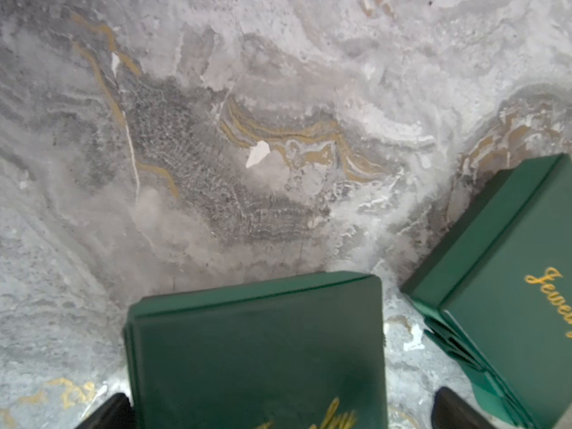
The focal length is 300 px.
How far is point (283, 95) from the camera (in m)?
0.128
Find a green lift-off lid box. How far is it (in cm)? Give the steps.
Pixel: (258, 371)
Edges: (132, 394), (384, 382)
Span in the image = √((384 - 132)² + (394 - 382)²) = 252 px
Physical span ≈ 8.1 cm
Distance = focal length × physical span / span in the image = 300 × 8.1 / 252 = 9.6 cm
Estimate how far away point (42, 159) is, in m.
0.111
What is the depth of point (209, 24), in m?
0.119
